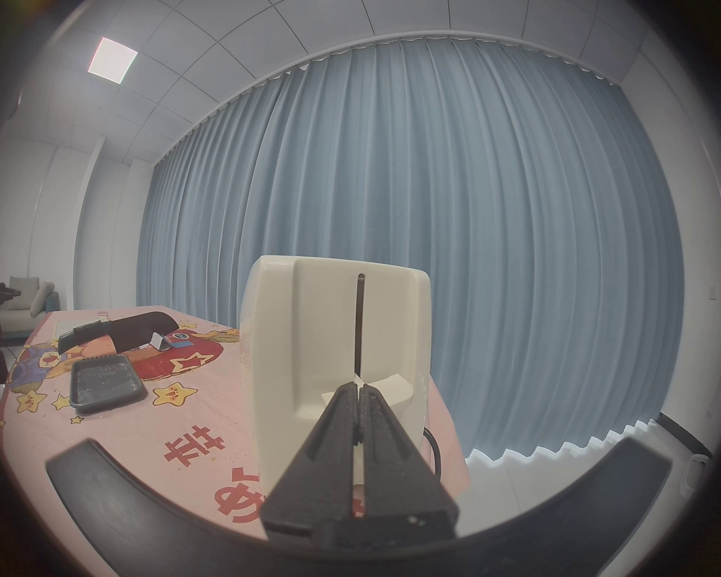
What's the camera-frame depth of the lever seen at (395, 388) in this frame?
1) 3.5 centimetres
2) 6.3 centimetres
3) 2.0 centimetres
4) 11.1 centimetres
4
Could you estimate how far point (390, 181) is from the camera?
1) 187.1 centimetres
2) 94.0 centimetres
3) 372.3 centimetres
2
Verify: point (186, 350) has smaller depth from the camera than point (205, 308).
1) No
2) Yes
2
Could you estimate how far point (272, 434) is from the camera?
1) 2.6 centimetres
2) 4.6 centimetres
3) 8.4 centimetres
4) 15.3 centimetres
3
